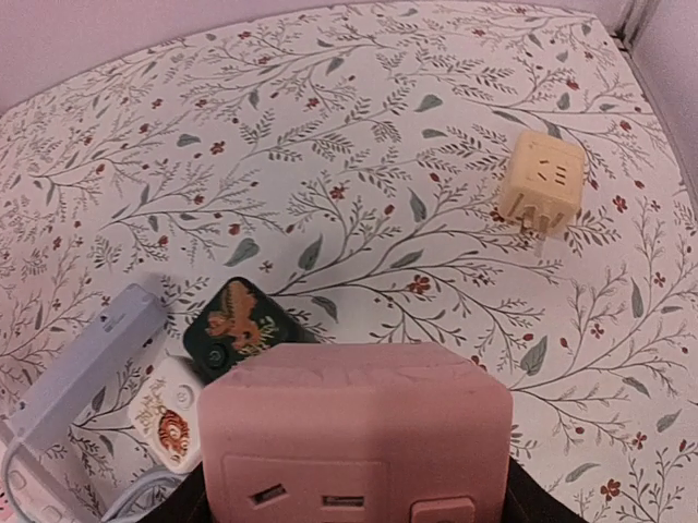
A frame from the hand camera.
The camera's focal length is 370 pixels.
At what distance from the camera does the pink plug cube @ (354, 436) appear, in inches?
2.3 in
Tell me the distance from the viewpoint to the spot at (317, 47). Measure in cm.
39.0 cm
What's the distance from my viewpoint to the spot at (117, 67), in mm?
452 mm
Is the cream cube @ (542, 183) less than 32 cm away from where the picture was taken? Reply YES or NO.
YES
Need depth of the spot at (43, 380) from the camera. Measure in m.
0.210 m
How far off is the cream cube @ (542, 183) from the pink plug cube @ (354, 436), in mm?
239 mm
